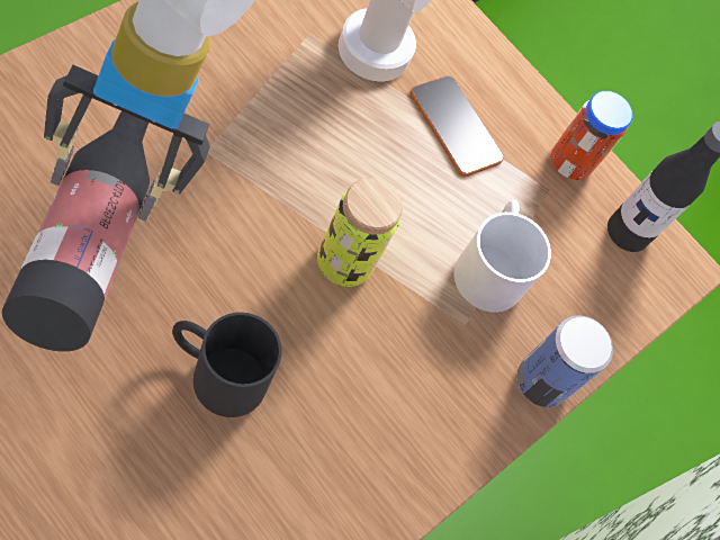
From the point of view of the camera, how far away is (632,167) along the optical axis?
2567 mm

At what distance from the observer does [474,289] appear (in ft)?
3.999

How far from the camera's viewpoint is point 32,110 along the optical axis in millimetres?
1221

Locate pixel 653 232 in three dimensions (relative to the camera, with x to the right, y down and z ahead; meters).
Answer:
(0.361, -0.046, 1.286)

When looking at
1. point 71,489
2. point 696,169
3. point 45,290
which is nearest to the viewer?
point 45,290

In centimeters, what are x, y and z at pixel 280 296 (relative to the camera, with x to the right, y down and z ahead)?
(-9.0, 3.0, 119.0)

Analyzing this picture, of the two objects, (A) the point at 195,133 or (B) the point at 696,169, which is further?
(B) the point at 696,169

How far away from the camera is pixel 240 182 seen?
1243mm

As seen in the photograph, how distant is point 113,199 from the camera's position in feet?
3.095

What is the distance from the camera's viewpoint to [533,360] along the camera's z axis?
3.823 feet

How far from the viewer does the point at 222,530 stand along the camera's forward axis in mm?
1060

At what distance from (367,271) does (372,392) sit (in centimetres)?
13.6

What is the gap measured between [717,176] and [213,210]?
1767mm

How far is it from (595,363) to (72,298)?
0.548 metres

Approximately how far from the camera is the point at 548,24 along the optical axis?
8.896 feet

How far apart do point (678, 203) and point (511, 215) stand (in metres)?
0.199

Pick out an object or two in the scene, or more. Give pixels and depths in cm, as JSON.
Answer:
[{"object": "mug", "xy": [233, 359], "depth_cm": 113.9}, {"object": "bottle", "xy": [664, 194], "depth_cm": 122.1}, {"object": "can", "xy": [565, 361], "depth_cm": 110.3}, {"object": "jar", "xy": [591, 135], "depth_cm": 127.5}]
